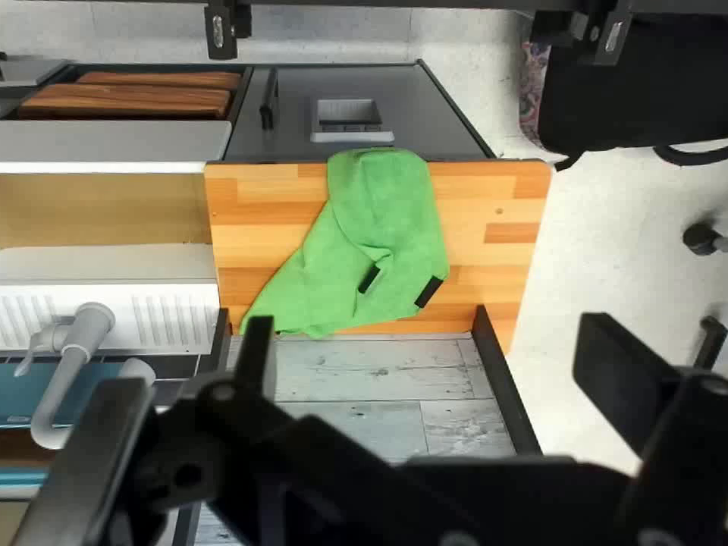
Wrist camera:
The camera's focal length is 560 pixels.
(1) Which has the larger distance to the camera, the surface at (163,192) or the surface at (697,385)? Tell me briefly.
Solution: The more distant is the surface at (163,192).
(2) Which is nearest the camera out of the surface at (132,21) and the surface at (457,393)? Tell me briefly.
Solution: The surface at (457,393).
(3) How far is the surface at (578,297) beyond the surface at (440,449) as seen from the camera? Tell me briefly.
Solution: Close to 33.2 inches.
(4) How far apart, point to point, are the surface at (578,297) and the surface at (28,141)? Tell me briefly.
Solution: Around 49.2 inches, point to point.
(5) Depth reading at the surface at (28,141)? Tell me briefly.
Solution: Roughly 25.4 inches.
